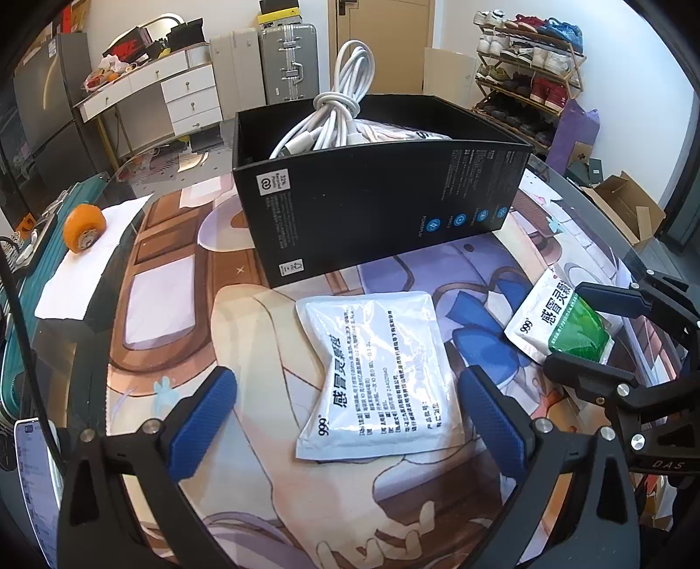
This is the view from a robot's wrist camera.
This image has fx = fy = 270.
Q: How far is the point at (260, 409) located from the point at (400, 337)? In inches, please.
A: 2.9 in
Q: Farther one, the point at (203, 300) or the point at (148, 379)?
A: the point at (203, 300)
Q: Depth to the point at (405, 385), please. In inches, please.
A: 4.3 in
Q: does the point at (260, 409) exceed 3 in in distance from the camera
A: yes
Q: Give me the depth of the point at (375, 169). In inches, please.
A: 4.4 in
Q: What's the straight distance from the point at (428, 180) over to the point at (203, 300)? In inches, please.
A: 5.6 in
